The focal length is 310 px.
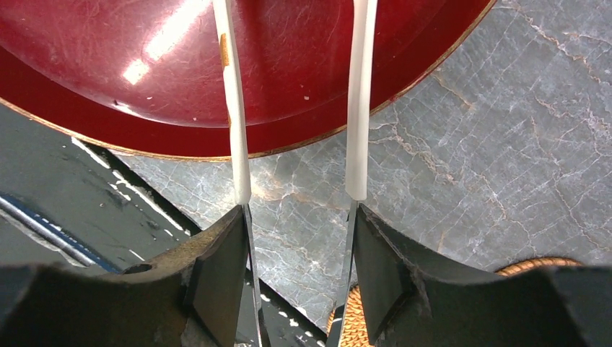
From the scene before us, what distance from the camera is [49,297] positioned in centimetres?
3.5

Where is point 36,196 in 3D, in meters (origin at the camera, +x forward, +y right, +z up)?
(0.185, -0.161, -0.013)

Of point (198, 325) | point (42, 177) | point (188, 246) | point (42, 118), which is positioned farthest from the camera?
point (42, 177)

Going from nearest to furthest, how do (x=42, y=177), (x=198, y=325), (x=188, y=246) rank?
(x=198, y=325)
(x=188, y=246)
(x=42, y=177)

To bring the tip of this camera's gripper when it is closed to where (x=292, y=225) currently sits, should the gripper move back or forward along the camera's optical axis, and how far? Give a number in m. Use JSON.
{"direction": "forward", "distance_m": 0.053}

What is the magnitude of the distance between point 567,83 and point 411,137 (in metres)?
0.090

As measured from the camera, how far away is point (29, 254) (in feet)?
0.653

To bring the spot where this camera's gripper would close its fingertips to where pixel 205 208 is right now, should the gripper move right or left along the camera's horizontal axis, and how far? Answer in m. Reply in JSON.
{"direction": "left", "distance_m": 0.061}

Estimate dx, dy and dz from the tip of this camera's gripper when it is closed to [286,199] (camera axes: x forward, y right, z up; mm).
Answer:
(46, -9, 1)

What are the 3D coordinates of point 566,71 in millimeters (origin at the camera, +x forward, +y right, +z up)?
(170, 144, 57)

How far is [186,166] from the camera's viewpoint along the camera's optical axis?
0.184 meters

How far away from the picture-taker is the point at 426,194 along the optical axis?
0.648 feet

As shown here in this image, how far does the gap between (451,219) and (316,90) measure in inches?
4.89

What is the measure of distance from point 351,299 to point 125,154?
176 mm

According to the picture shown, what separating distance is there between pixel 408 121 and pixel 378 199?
5.2cm

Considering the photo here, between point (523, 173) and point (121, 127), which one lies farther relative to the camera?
point (523, 173)

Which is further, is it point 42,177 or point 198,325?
point 42,177

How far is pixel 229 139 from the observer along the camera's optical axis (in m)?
0.163

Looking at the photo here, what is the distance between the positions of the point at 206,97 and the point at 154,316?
131mm

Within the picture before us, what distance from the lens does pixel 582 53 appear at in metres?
0.166

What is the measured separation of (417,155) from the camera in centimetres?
18.6

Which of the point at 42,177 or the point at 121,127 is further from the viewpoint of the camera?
the point at 42,177

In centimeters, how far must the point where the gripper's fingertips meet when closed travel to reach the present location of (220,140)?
5.6

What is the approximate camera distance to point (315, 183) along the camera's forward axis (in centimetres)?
19.1

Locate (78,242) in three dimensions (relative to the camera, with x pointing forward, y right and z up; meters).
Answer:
(0.200, -0.146, -0.044)

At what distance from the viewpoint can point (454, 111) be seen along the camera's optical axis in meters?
0.177
